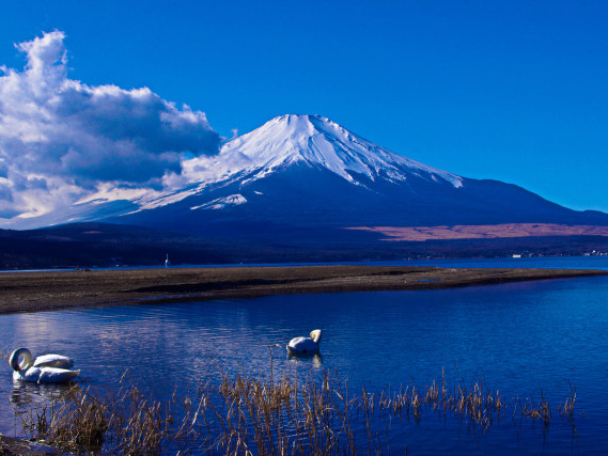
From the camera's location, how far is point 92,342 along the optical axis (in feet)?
76.6

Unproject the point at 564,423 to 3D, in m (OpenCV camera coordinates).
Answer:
(5.30, 3.98, 12.55)

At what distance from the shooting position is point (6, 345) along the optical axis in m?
22.4

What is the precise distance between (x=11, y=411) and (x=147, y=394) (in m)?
3.01

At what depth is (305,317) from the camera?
32002mm

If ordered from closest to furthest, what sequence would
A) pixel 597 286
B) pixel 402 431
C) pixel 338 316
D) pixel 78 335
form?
pixel 402 431
pixel 78 335
pixel 338 316
pixel 597 286

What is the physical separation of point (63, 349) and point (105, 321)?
873 centimetres

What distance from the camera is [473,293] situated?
4637cm

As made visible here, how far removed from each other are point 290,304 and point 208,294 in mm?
9323

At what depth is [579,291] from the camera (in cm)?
4718

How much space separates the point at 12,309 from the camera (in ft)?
115

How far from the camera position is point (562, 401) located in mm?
14145

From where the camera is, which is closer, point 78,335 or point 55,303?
point 78,335

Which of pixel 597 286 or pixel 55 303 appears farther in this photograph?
pixel 597 286

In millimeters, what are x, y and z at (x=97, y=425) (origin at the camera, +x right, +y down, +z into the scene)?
(-3813, 3657, 11324)

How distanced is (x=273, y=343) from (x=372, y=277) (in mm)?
38606

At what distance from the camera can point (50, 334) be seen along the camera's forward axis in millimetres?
25444

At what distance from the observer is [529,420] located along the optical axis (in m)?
12.8

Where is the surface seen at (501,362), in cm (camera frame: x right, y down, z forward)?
(595, 406, 1858)

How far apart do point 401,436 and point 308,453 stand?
213 cm

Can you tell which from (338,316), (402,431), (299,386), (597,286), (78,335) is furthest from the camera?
(597,286)

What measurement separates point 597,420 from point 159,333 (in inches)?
701
